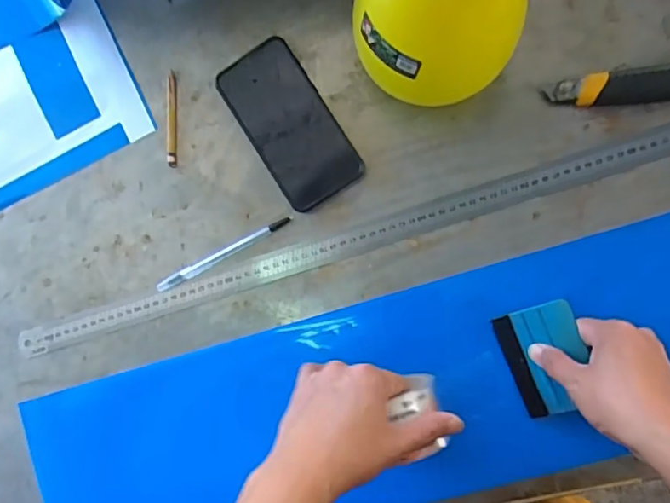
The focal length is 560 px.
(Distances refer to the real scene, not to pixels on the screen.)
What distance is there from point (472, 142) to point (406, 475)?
328 millimetres

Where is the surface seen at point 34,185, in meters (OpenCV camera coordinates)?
(-0.321, -0.070, 0.582)

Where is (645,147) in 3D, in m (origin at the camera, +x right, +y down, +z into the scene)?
(0.284, -0.095, 0.522)

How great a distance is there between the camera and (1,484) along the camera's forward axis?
0.561 meters

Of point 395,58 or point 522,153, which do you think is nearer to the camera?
point 395,58

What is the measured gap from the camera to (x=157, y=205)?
56.5 centimetres

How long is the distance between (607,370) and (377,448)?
0.185 m

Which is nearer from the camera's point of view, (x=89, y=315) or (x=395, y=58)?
(x=395, y=58)

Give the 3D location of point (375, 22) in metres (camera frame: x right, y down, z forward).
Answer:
(0.031, -0.173, 0.424)

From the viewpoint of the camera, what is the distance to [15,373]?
56.8cm

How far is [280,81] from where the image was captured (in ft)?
1.780

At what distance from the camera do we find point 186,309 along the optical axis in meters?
0.559

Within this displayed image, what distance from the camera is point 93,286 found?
1.860 feet

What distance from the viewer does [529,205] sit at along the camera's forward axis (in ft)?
1.737

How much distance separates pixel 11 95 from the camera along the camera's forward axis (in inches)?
22.45

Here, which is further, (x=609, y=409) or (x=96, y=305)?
(x=96, y=305)

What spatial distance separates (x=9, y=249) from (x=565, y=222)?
559mm

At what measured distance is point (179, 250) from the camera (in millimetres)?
560

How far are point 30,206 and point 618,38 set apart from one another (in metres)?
0.607

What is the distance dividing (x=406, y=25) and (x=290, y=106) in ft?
0.542

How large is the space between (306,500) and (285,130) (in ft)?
1.100
